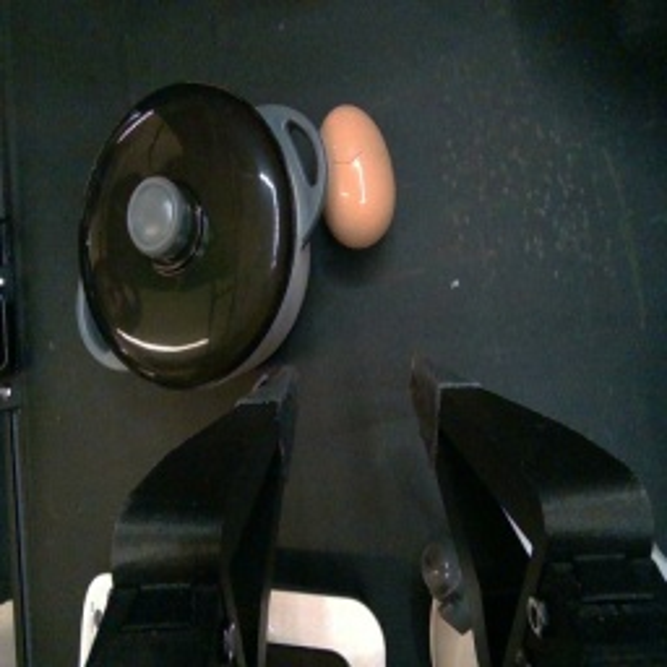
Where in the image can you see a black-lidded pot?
[196, 230]

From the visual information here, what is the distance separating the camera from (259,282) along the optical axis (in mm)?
193

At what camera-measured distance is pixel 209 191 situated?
195mm

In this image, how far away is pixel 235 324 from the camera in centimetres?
19.4

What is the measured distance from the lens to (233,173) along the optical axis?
195 millimetres

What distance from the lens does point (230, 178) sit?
195 millimetres

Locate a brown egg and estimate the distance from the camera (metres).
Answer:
(355, 170), 0.224 metres

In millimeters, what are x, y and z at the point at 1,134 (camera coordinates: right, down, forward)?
(-247, -109, 299)

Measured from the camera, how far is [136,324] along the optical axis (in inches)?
7.78

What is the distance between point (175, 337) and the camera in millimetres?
195

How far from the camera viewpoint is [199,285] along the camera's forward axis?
195mm

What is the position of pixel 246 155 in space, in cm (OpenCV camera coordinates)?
(-4.3, -6.3, 19.5)
